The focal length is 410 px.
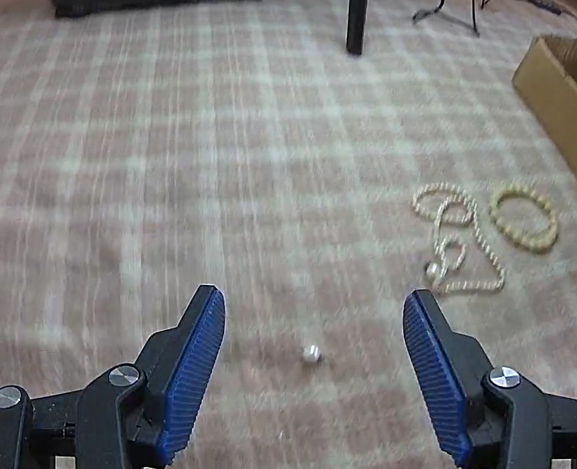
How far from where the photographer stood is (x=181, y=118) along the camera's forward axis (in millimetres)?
283

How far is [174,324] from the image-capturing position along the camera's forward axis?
0.210 metres

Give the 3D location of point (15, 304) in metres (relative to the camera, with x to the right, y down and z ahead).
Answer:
(-0.157, 0.044, 0.199)

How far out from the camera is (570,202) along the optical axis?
28.4 centimetres

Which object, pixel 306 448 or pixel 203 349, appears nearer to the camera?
pixel 203 349

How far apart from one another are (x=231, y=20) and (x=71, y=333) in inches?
12.12

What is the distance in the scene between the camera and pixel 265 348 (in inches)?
8.29

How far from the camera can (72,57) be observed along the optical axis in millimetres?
307

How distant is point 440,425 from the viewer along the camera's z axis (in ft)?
0.259

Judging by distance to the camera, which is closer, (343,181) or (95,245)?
(95,245)

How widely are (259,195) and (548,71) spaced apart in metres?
0.282

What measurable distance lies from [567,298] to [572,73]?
0.932 feet

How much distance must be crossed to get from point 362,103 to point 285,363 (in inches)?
8.22

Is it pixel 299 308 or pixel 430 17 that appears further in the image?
pixel 430 17

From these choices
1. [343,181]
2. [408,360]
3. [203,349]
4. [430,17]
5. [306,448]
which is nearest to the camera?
[203,349]

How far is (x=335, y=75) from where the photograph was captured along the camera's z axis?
32.8 cm

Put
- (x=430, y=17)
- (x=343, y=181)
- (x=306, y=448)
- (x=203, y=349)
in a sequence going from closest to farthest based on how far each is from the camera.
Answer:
(x=203, y=349) < (x=306, y=448) < (x=343, y=181) < (x=430, y=17)

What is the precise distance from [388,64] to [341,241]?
0.194 m

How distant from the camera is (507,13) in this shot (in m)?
0.452

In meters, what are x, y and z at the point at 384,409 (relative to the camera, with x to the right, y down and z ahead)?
(0.049, 0.093, 0.200)

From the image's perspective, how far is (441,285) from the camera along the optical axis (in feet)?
0.780

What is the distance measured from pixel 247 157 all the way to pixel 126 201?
0.085m

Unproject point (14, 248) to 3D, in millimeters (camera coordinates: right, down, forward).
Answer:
(-169, 13, 214)
